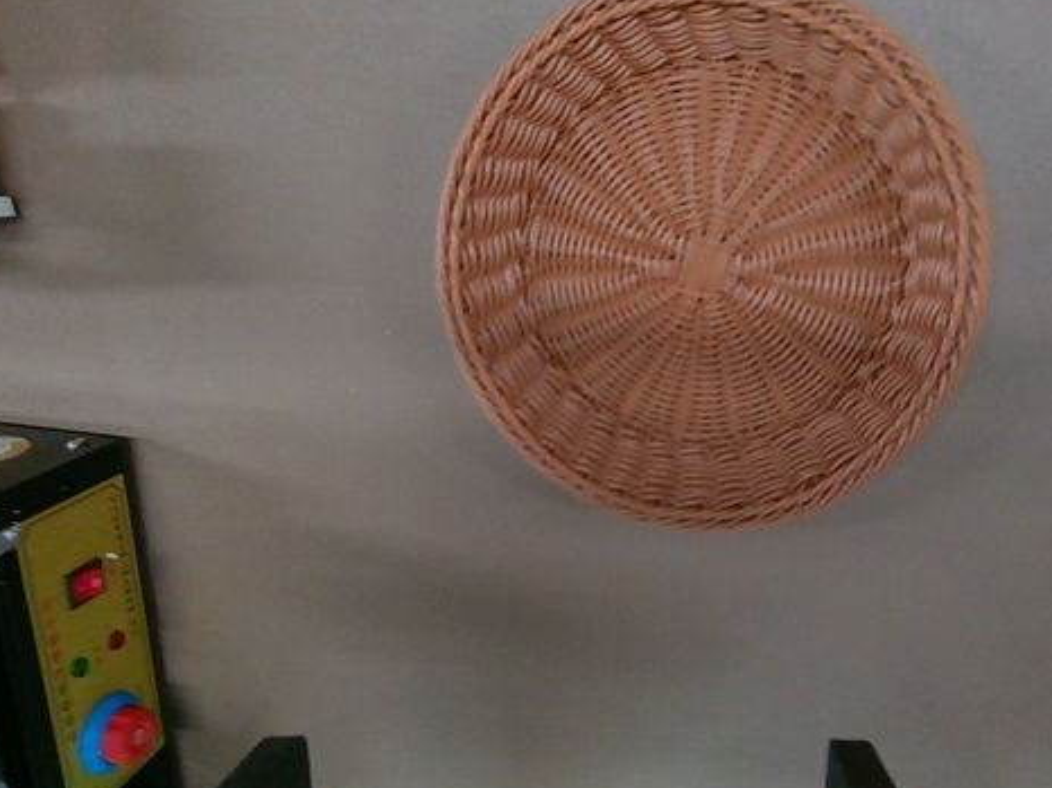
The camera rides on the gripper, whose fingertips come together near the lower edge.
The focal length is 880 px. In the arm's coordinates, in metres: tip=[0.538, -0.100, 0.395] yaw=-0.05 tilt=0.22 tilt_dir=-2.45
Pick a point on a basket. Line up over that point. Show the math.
Basket: at (714, 247)
Where the gripper would land: (719, 362)
Gap right in the picture: about -0.003 m
Gap up in the picture: about 0.068 m
Picture right, in the arm's axes = (cos(yaw), sin(yaw)) = (cos(-0.05), sin(-0.05)) = (0.999, -0.050)
Picture up, in the arm's axes = (-sin(yaw), cos(yaw)) = (0.050, 0.999)
Move = gap right * picture right + gap up * picture up = -0.003 * (0.999, -0.050) + 0.068 * (0.050, 0.999) = (0.000, 0.068) m
Goal = tip + move = (0.538, -0.100) + (0.000, 0.068) = (0.538, -0.032) m
Distance to move = sqrt(0.000^2 + 0.068^2) = 0.068 m
Lined up already (within 0.02 m)? 0.068 >= 0.02, so no
